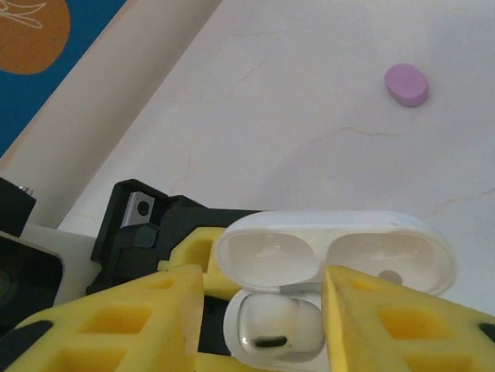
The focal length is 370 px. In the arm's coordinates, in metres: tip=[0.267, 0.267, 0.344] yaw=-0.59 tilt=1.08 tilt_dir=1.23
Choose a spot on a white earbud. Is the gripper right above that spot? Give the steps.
White earbud: pixel (274, 328)
Where the gripper would land: (269, 285)
Offset right in the picture ≈ 0.001 m
Offset up in the picture ≈ -0.010 m
Picture right, in the arm's axes = (cos(yaw), sin(yaw)) = (cos(-0.59), sin(-0.59)) = (0.831, -0.556)
Picture up, in the arm's axes = (-sin(yaw), cos(yaw)) = (0.556, 0.831)
Move = offset right × picture right + offset up × picture up = 0.001 × (0.831, -0.556) + (-0.010) × (0.556, 0.831) = (-0.005, -0.009) m
New position = tip + move = (0.267, 0.267) + (-0.005, -0.009) = (0.262, 0.258) m
Length of the move = √((-0.005)² + (-0.009)²) = 0.010 m
Lined up (within 0.02 m)? 0.010 < 0.02, so yes
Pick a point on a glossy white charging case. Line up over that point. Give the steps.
Glossy white charging case: pixel (335, 254)
Where the gripper would land: (269, 285)
Offset right in the picture ≈ 0.020 m
Offset up in the picture ≈ 0.005 m
Picture right, in the arm's axes = (cos(yaw), sin(yaw)) = (cos(-0.59), sin(-0.59)) = (0.831, -0.556)
Picture up, in the arm's axes = (-sin(yaw), cos(yaw)) = (0.556, 0.831)
Move = offset right × picture right + offset up × picture up = 0.020 × (0.831, -0.556) + 0.005 × (0.556, 0.831) = (0.019, -0.007) m
New position = tip + move = (0.267, 0.267) + (0.019, -0.007) = (0.286, 0.260) m
Length of the move = √(0.019² + (-0.007)²) = 0.02025 m
Already lined up (within 0.02 m)? 0.02025 ≥ 0.02, so no
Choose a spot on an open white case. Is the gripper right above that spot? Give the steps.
Open white case: pixel (354, 254)
Where the gripper would land: (269, 285)
Offset right in the picture ≈ 0.024 m
Offset up in the picture ≈ 0.005 m
Picture right, in the arm's axes = (cos(yaw), sin(yaw)) = (cos(-0.59), sin(-0.59)) = (0.831, -0.556)
Picture up, in the arm's axes = (-sin(yaw), cos(yaw)) = (0.556, 0.831)
Move = offset right × picture right + offset up × picture up = 0.024 × (0.831, -0.556) + 0.005 × (0.556, 0.831) = (0.023, -0.009) m
New position = tip + move = (0.267, 0.267) + (0.023, -0.009) = (0.290, 0.258) m
Length of the move = √(0.023² + (-0.009)²) = 0.025 m
Lined up (within 0.02 m)? 0.025 ≥ 0.02, so no
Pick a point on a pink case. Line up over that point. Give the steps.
Pink case: pixel (406, 83)
Where the gripper would land: (269, 285)
Offset right in the picture ≈ 0.057 m
Offset up in the picture ≈ 0.293 m
Picture right, in the arm's axes = (cos(yaw), sin(yaw)) = (cos(-0.59), sin(-0.59)) = (0.831, -0.556)
Picture up, in the arm's axes = (-sin(yaw), cos(yaw)) = (0.556, 0.831)
Move = offset right × picture right + offset up × picture up = 0.057 × (0.831, -0.556) + 0.293 × (0.556, 0.831) = (0.210, 0.212) m
New position = tip + move = (0.267, 0.267) + (0.210, 0.212) = (0.477, 0.479) m
Length of the move = √(0.210² + 0.212²) = 0.298 m
Already lined up (within 0.02 m)? 0.298 ≥ 0.02, so no
